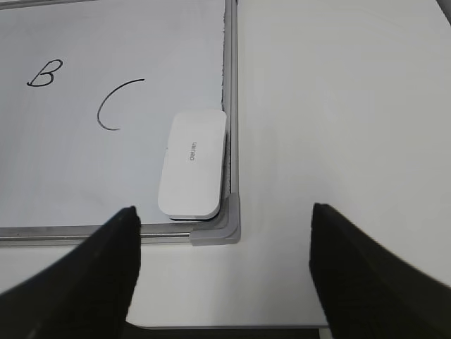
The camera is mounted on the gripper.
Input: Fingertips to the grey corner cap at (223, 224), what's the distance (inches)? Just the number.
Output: 8.7
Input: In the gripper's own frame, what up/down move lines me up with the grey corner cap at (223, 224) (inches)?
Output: down by 5.0
